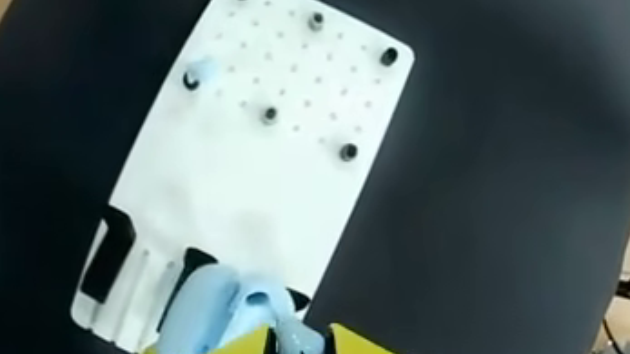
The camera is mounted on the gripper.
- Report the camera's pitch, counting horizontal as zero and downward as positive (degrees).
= 80
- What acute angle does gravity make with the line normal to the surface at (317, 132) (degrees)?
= 0
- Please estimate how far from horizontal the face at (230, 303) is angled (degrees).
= 30
